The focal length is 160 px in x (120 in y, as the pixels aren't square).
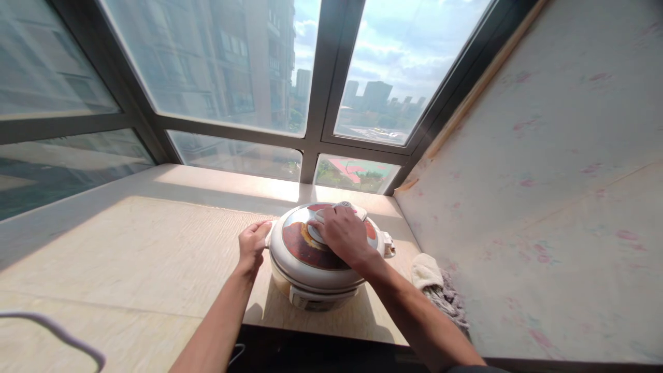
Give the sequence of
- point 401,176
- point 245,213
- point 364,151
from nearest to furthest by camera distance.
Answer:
point 245,213 → point 364,151 → point 401,176

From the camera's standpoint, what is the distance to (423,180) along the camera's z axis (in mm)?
727

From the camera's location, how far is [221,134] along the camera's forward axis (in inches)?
33.06

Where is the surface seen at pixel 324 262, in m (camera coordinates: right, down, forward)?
(-0.007, 0.178, 0.288)

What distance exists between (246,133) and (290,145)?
232 mm

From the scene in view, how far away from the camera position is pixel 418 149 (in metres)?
0.76

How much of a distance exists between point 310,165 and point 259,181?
32.2 centimetres

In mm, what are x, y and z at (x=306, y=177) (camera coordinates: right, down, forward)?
(-128, -71, 933)

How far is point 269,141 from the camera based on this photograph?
32.21 inches

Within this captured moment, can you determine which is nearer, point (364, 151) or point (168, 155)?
point (364, 151)

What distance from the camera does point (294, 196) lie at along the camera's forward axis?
79.6cm

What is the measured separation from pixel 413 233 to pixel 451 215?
8.68 inches

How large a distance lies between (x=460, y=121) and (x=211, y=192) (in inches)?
42.96

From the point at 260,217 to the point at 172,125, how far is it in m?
0.80

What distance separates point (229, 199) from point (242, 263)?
0.51 metres

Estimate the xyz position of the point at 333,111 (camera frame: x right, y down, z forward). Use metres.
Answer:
(0.019, -0.425, 0.680)

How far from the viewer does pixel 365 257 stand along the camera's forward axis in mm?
252

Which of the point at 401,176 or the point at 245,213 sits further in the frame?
the point at 401,176

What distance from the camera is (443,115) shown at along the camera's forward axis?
2.106 ft

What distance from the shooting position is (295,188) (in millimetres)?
879

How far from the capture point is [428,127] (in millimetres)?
682

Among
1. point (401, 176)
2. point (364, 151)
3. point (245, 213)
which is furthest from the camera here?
point (401, 176)
